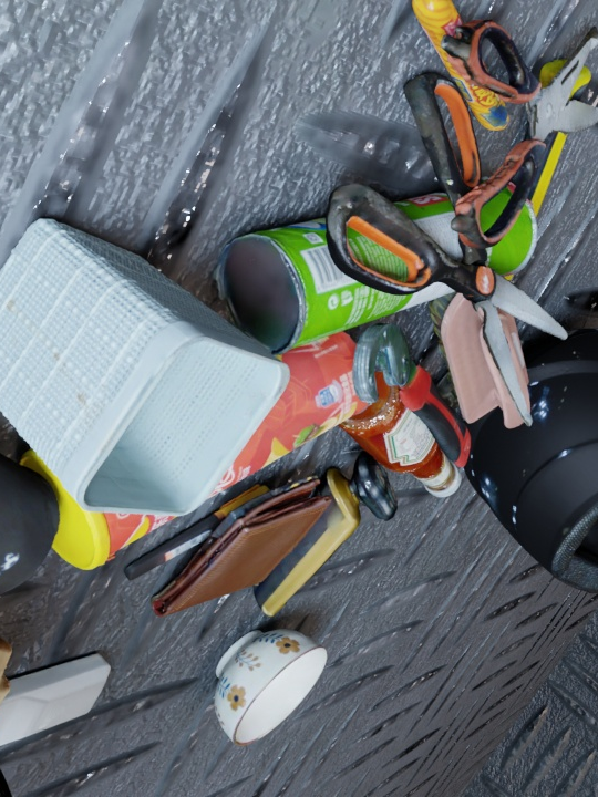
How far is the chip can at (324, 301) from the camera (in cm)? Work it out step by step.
Edges: (225, 303), (532, 207)
True span across the view ≈ 20.2 cm
Apparent span = √((532 − 225)² + (303 − 207)²) = 322 px
Focal length ≈ 1020 px
Depth = focal length × true span / apparent span = 1020 × 20.2 / 322 = 64.0 cm
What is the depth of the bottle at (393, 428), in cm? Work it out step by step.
Edges: (365, 408), (460, 487)
True span across the view ≈ 10.0 cm
Apparent span = √((460 − 365)² + (487 − 408)²) = 124 px
Depth = focal length × true span / apparent span = 1020 × 10.0 / 124 = 82.3 cm
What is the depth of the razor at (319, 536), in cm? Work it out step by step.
Edges: (254, 591), (389, 479)
True span across the view ≈ 14.7 cm
Apparent span = √((389 − 254)² + (591 − 479)²) = 175 px
Depth = focal length × true span / apparent span = 1020 × 14.7 / 175 = 85.7 cm
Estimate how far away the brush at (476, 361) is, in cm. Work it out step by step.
Edges: (469, 299), (505, 426)
True span across the view ≈ 10.1 cm
Apparent span = √((505 − 469)² + (426 − 299)²) = 132 px
Depth = focal length × true span / apparent span = 1020 × 10.1 / 132 = 78.0 cm
